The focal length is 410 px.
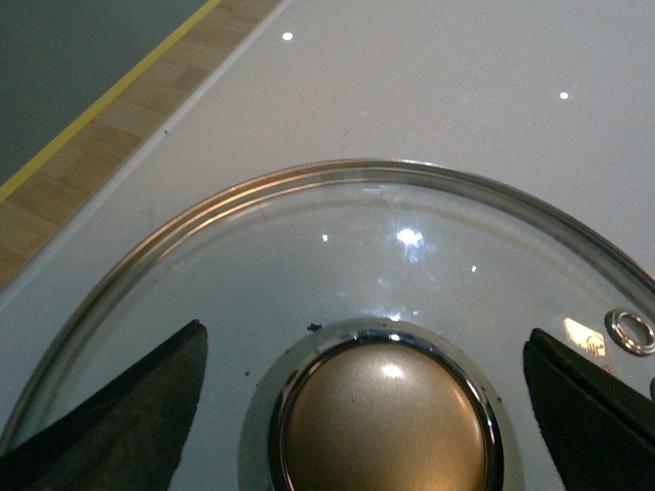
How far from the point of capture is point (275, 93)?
24.3cm

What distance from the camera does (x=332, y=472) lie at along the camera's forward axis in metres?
0.08

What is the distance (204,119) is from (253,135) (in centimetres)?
3.5

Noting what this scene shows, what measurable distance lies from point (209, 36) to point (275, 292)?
1791mm

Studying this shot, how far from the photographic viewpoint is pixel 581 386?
79 millimetres

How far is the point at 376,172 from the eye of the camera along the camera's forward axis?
0.20m

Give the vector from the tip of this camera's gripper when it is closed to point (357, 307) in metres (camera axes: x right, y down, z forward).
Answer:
(0.003, 0.001, 0.062)

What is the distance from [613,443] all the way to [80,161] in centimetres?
150.0

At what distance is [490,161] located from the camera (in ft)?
0.67

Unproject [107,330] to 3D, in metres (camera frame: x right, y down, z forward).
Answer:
(-0.088, 0.032, 0.163)

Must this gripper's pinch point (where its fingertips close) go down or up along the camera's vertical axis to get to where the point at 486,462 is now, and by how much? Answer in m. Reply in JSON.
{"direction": "down", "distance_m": 0.018}

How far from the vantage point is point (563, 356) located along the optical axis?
0.283 ft

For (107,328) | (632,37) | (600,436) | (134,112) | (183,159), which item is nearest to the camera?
(600,436)

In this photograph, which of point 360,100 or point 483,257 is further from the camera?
point 360,100

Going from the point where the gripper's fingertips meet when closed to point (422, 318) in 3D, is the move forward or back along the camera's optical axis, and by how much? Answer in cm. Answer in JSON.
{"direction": "forward", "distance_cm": 5.7}

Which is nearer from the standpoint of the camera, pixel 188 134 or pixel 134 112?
pixel 188 134

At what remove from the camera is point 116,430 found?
0.214 feet

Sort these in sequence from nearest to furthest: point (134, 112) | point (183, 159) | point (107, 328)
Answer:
point (107, 328)
point (183, 159)
point (134, 112)

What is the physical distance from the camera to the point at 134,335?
0.16m

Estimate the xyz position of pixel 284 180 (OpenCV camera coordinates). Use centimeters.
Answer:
(-2.1, -3.4, 19.7)

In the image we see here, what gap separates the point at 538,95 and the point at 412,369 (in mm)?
211

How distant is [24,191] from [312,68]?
1332 mm

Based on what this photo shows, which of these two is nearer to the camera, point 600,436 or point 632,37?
point 600,436

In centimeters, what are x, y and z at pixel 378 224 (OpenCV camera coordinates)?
(2.3, -1.2, 18.1)

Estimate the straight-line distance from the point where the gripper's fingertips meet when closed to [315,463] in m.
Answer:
0.03

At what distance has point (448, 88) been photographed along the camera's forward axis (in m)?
0.24

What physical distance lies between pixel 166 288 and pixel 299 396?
0.11 meters
